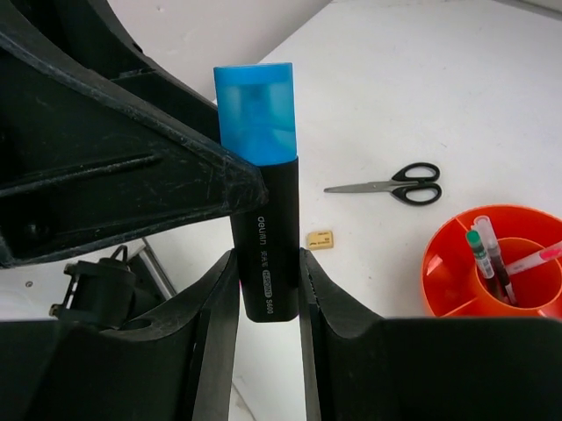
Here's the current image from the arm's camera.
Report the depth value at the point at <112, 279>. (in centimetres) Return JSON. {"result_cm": 39.8}
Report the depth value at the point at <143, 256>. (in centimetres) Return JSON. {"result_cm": 55.7}
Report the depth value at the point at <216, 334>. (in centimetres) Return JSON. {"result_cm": 8.6}
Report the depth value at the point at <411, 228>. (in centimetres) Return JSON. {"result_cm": 44.5}
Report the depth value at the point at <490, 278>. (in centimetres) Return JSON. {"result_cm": 29.8}
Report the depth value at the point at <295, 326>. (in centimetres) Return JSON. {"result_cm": 43.5}
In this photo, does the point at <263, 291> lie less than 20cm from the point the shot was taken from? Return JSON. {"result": true}
